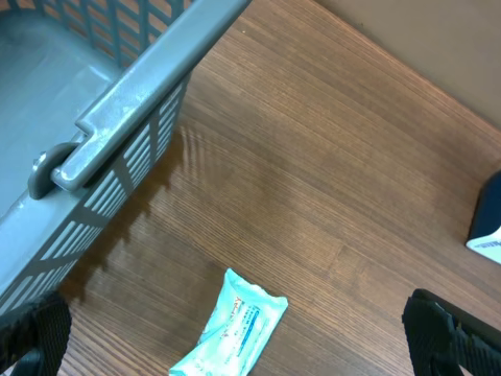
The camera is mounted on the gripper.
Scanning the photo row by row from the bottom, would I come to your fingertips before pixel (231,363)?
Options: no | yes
no
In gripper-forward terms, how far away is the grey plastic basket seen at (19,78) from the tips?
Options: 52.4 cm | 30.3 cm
30.3 cm
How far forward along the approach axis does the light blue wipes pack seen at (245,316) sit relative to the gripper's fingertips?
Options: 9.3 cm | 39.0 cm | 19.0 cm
19.0 cm
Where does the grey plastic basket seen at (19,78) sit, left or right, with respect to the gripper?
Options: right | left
left
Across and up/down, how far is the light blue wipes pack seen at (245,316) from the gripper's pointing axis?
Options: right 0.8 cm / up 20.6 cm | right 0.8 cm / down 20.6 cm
right 0.8 cm / down 20.6 cm
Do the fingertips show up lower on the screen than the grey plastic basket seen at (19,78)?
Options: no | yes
yes
